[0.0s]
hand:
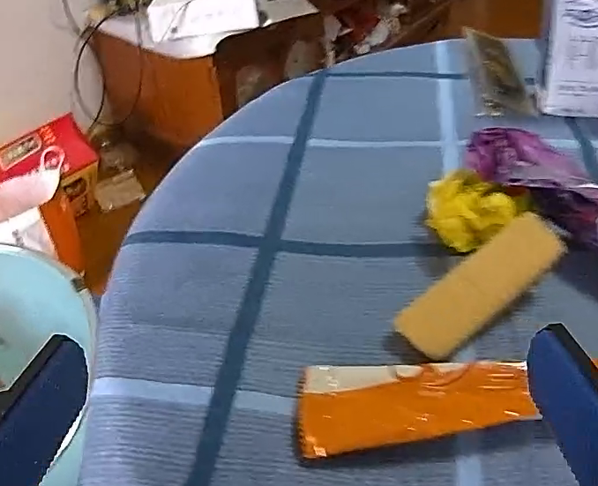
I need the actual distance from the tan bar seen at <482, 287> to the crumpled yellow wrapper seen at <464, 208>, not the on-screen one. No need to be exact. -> Estimated: 2 inches.
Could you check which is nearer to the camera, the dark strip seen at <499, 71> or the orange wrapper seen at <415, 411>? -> It looks like the orange wrapper is nearer.
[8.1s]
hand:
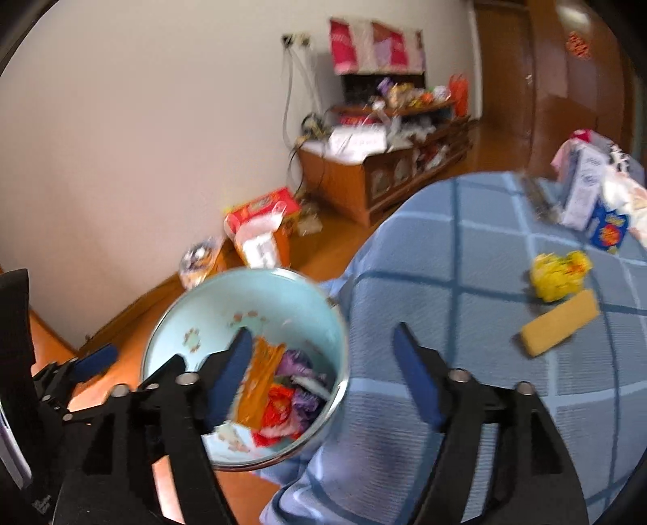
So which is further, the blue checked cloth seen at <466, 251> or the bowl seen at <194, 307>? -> The bowl, it's more distant.
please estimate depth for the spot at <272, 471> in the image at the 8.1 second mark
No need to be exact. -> I'd estimate 11 inches.
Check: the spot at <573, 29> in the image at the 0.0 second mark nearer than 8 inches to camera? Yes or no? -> No.
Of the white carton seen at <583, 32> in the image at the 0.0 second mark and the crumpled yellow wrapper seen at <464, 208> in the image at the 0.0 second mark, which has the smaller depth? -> The crumpled yellow wrapper is closest.
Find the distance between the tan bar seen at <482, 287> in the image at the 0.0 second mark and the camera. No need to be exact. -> 10 inches, roughly.
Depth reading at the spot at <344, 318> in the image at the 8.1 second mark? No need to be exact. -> Close to 9 inches.
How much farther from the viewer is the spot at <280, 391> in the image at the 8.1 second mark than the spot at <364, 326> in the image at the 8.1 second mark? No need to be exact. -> By about 4 inches.
